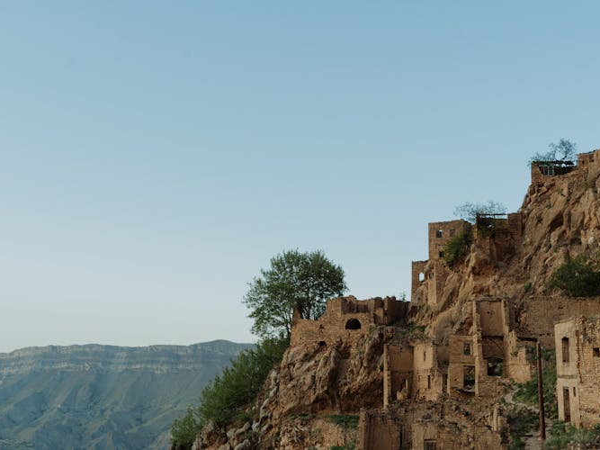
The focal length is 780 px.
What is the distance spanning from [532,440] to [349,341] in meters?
27.6

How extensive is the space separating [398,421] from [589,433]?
38.2 feet

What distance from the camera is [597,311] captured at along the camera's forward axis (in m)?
41.9

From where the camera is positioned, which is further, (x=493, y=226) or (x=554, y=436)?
(x=493, y=226)

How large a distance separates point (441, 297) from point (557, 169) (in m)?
15.3

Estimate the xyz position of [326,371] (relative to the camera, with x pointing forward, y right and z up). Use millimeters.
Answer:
(55796, 1876, -10499)

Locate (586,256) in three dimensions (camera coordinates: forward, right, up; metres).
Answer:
(50.57, 18.74, -2.03)

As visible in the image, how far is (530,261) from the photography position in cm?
5627

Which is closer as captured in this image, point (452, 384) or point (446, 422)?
point (446, 422)

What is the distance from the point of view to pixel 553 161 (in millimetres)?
64482

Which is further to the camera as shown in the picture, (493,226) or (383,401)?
(493,226)

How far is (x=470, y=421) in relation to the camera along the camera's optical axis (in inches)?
1349

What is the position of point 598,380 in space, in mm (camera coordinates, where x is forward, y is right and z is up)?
(27941, 10779, -5601)

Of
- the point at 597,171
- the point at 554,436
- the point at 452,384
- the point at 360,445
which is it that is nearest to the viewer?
the point at 554,436

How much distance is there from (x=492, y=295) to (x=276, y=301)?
20.9 m

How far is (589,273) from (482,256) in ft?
39.2

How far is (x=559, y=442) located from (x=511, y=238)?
34.2 m

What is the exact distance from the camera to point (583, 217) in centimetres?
5449

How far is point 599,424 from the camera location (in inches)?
1066

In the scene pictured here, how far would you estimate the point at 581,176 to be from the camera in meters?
58.4

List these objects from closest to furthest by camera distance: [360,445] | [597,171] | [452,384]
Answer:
[360,445] < [452,384] < [597,171]

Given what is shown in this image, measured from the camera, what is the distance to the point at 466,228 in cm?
6321

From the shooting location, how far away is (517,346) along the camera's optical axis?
4108 cm
